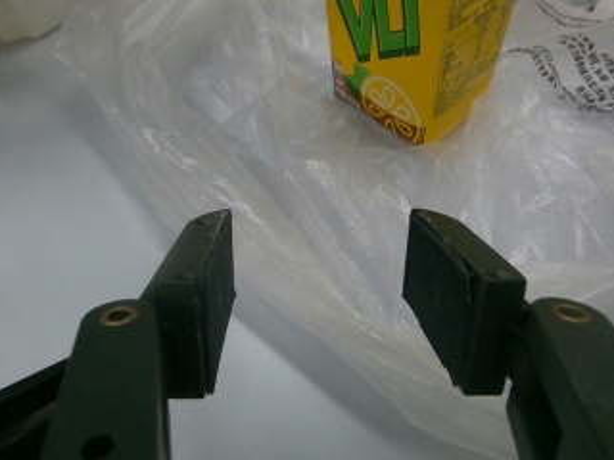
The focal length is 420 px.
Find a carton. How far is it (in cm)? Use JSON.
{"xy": [413, 66], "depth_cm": 15.9}
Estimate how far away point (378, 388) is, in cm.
14.2
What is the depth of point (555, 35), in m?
0.202
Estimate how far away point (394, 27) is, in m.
0.155
